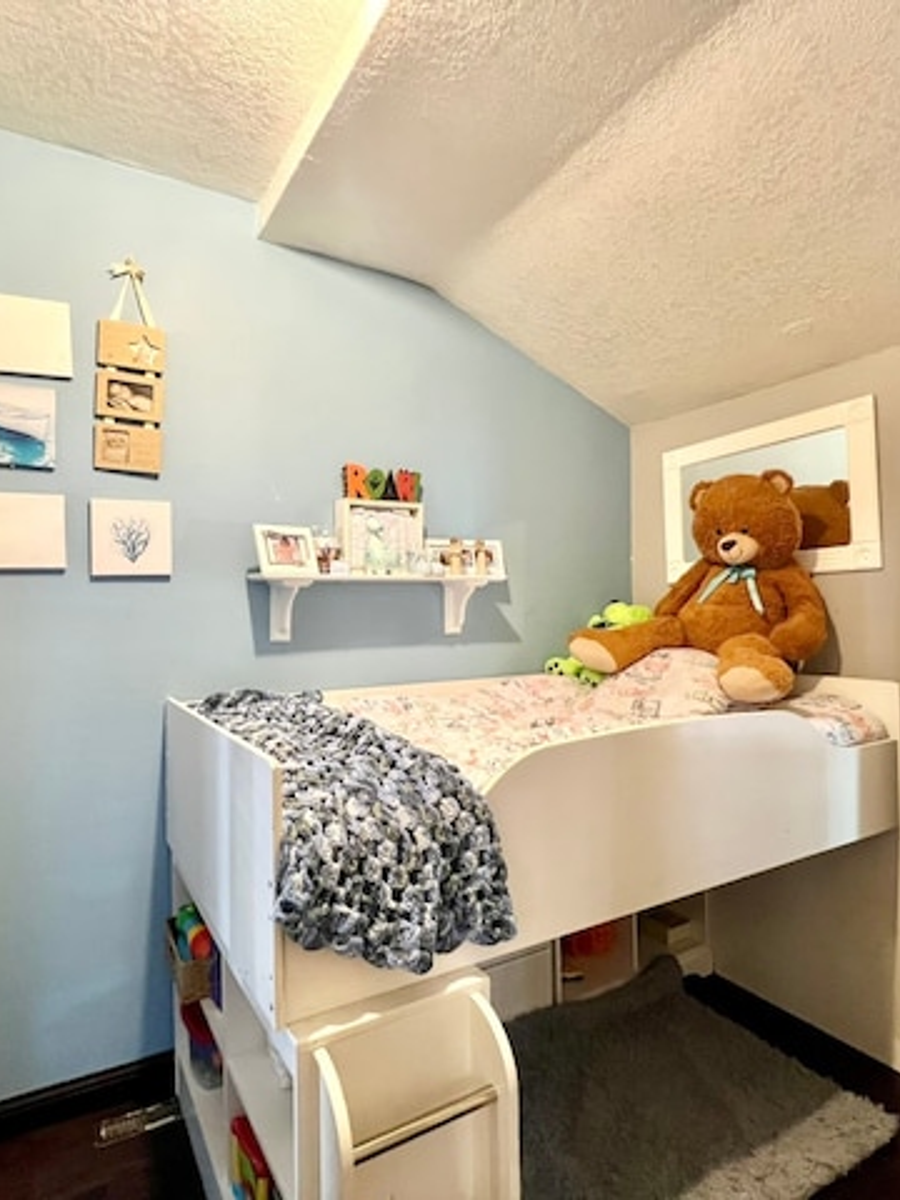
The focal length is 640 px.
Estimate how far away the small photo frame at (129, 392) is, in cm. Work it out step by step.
Endpoints: (94, 396), (164, 396)
Actual span ≈ 18.1 cm
Apparent span = 164 − 94 = 70 px
Distance from the camera = focal length × actual span ÷ apparent span = 640 × 18.1 ÷ 70 = 165.5 cm
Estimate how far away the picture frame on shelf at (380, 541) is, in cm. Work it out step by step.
Endpoints: (335, 536), (425, 536)
Actual span ≈ 27.1 cm
Apparent span = 425 − 335 = 90 px
Distance from the camera = focal length × actual span ÷ apparent span = 640 × 27.1 ÷ 90 = 192.7 cm
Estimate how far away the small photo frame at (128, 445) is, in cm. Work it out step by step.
Endpoints: (93, 449), (163, 449)
Actual span ≈ 18.2 cm
Apparent span = 163 − 93 = 70 px
Distance from the camera = focal length × actual span ÷ apparent span = 640 × 18.2 ÷ 70 = 166.4 cm
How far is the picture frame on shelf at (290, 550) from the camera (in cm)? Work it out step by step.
Endpoints: (255, 550), (317, 550)
Actual span ≈ 17.0 cm
Apparent span = 317 − 255 = 62 px
Distance from the camera = focal length × actual span ÷ apparent span = 640 × 17.0 ÷ 62 = 175.5 cm
